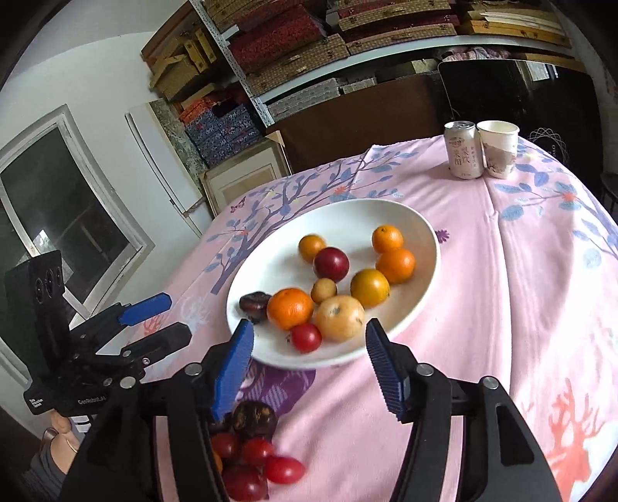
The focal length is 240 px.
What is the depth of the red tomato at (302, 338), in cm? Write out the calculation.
Physical size ≈ 2.8 cm
Endpoints: (291, 342), (320, 333)
Size in pixels = √((320 − 291)² + (342 − 333)²) = 30 px
Depth = focal length × physical size ÷ size in pixels = 240 × 2.8 ÷ 30 = 22.4 cm
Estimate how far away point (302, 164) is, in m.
1.206
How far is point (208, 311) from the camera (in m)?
0.359
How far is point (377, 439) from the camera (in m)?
0.140
